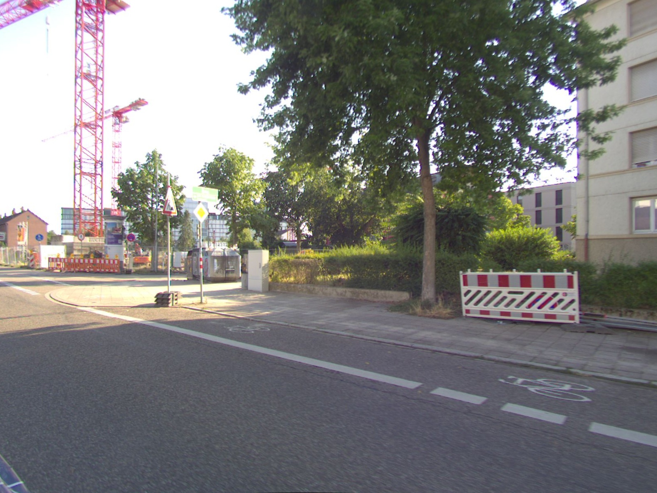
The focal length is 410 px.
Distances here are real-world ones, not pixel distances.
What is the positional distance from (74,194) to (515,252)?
37.8m

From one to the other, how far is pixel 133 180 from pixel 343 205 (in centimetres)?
1590

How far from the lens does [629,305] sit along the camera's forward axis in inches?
334

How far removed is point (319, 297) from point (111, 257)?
77.2 ft

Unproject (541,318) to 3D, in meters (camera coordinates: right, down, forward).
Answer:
(4.18, 1.38, 8.32)

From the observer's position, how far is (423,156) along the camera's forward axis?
9.96m

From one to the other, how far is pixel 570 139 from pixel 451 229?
6397mm

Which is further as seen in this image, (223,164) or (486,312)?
(223,164)

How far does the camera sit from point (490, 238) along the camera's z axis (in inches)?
621

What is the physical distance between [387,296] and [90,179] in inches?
1456

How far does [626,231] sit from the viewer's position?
2002 centimetres

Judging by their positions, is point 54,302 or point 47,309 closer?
point 47,309

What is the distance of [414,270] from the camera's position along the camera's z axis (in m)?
11.4

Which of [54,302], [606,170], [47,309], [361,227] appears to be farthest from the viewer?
[361,227]

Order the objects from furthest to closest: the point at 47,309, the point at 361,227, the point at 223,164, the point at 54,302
the point at 361,227 → the point at 223,164 → the point at 54,302 → the point at 47,309

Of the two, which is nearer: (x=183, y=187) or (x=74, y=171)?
(x=183, y=187)

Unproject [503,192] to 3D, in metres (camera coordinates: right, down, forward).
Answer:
(4.24, -1.29, 10.24)

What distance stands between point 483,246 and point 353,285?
595cm

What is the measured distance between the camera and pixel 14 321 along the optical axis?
830cm

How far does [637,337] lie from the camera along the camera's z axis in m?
7.39

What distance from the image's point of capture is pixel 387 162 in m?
10.9

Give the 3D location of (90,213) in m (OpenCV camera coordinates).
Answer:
(-22.31, -3.01, 37.20)

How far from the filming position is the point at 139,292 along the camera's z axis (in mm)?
14411
